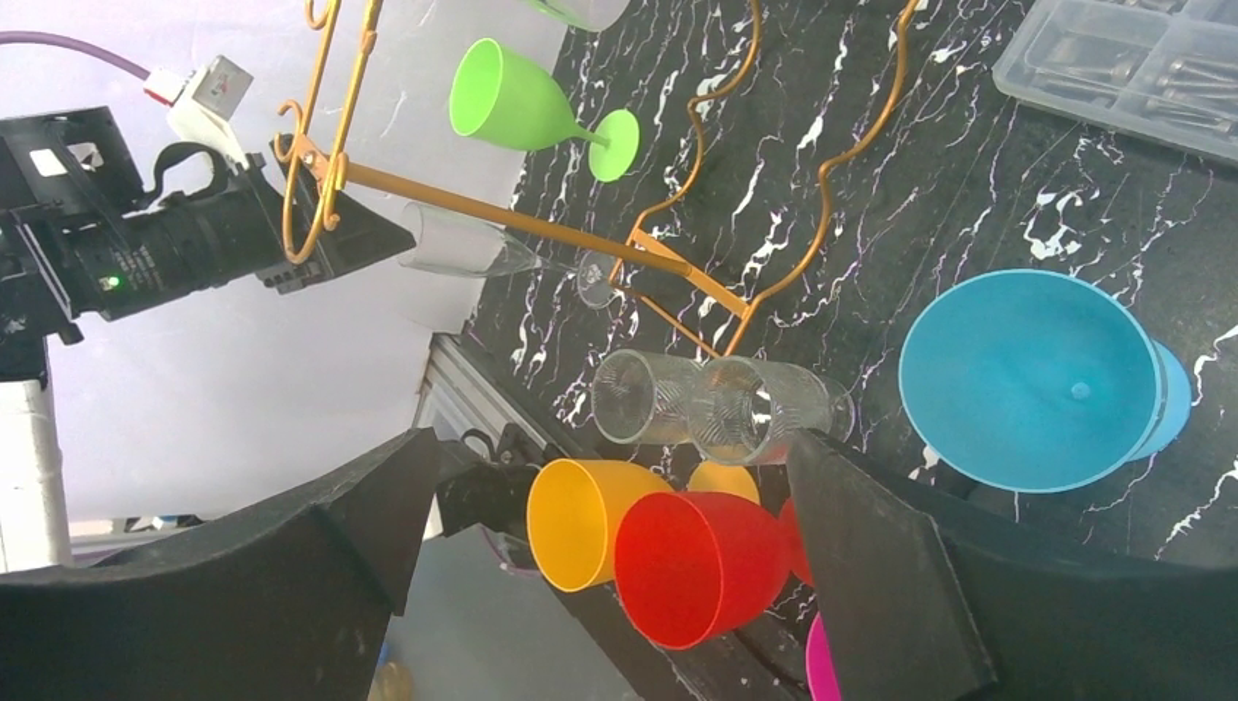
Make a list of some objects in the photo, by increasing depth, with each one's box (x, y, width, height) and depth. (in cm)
1. blue plastic cup: [899, 270, 292, 222]; 30.4 cm
2. clear plastic tray: [994, 0, 244, 162]; 30.9 cm
3. red plastic cup: [615, 492, 175, 158]; 39.1 cm
4. clear drinking glass: [688, 356, 166, 110]; 41.7 cm
5. clear drinking glass: [591, 349, 110, 95]; 48.2 cm
6. clear drinking glass: [397, 202, 223, 106]; 51.5 cm
7. green plastic goblet: [450, 38, 189, 145]; 51.6 cm
8. yellow plastic cup: [688, 461, 73, 44]; 53.3 cm

